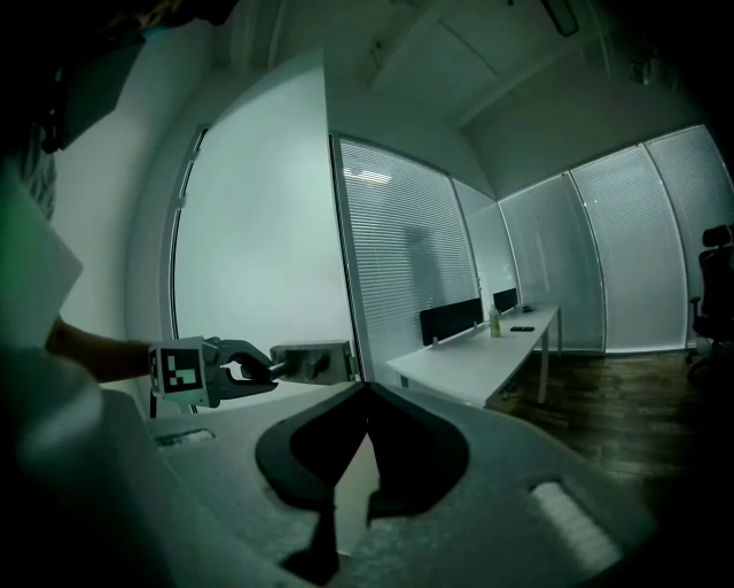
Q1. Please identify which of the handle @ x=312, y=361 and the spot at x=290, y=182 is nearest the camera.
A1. The handle @ x=312, y=361, by the look of it.

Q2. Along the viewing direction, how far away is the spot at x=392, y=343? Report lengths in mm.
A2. Depth: 1002 millimeters.

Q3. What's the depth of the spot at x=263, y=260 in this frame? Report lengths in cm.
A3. Approximately 73 centimeters.

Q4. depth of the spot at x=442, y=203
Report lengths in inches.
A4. Estimated at 54 inches.

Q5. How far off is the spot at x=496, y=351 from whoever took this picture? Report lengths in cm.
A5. Maybe 73 centimeters.

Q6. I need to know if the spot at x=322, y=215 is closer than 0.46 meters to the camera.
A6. No

